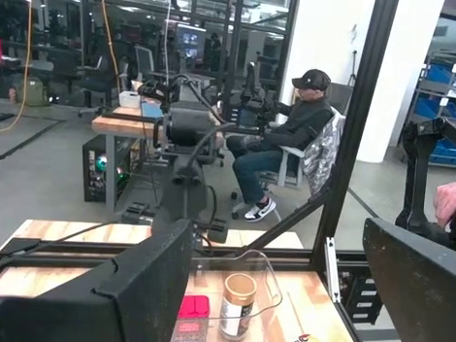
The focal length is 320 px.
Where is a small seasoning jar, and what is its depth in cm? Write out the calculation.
Pixel: (241, 286)
Edge pixels: (222, 305), (251, 308)
Span in the image = √((251 - 222)² + (308 - 305)²) = 29 px
Real span ≈ 5.3 cm
Distance = focal length × real span / span in the image = 320 × 5.3 / 29 = 58.5 cm
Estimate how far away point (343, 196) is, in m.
0.751
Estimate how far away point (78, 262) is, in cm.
70.8
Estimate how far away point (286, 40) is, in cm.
378.4
